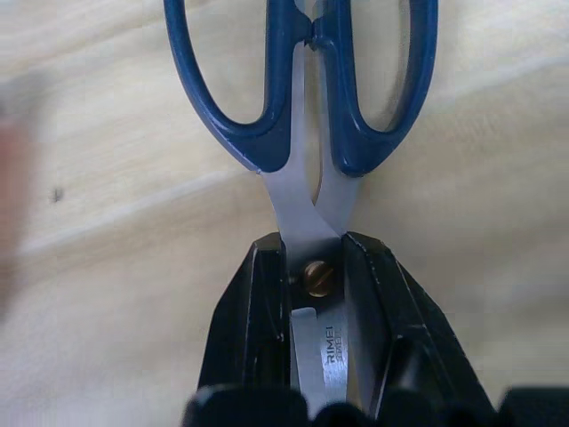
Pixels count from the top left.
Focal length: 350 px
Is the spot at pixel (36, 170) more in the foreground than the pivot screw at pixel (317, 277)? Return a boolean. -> false
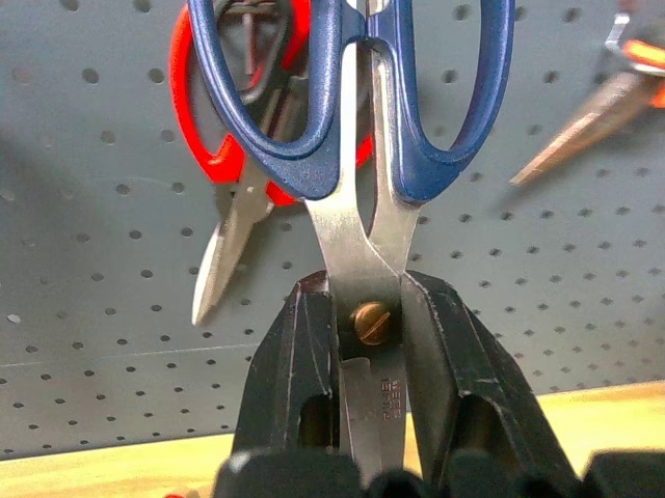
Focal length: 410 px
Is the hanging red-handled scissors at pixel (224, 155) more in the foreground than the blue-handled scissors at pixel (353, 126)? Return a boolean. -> false
